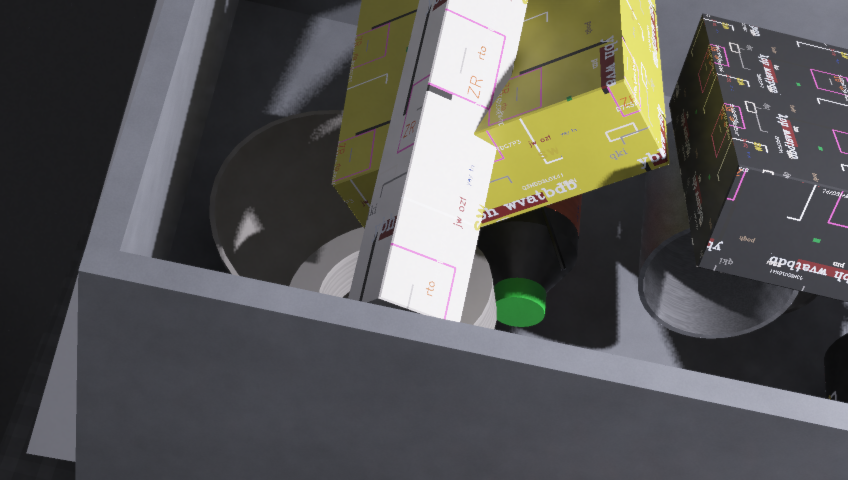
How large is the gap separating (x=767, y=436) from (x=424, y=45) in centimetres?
25.3

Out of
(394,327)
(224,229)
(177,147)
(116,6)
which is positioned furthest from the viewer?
(116,6)

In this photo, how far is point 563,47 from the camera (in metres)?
0.720

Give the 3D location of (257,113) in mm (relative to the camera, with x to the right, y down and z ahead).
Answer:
(-108, -82, 941)

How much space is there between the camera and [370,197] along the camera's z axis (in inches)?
29.13

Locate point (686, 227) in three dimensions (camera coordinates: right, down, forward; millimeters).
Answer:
(140, -7, 771)

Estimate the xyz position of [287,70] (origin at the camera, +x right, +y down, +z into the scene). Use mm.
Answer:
(-91, -113, 968)

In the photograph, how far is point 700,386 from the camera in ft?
2.033

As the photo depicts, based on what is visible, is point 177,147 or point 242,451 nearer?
point 242,451

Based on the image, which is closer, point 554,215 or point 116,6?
point 554,215

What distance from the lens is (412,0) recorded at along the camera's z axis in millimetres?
825

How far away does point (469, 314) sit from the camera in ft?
2.469

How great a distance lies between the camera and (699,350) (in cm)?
90.1

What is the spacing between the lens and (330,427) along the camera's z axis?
0.671 metres

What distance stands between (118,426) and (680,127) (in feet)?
1.141

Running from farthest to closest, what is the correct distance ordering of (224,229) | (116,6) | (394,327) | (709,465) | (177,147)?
(116,6), (224,229), (177,147), (709,465), (394,327)

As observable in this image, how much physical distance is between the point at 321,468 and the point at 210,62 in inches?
11.04

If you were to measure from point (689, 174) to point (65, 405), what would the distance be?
0.362 meters

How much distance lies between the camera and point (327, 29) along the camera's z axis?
0.997m

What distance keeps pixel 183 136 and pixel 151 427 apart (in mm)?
175

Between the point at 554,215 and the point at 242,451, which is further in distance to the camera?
the point at 554,215

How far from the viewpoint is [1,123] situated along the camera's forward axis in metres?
1.798

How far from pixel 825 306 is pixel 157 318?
1.635ft
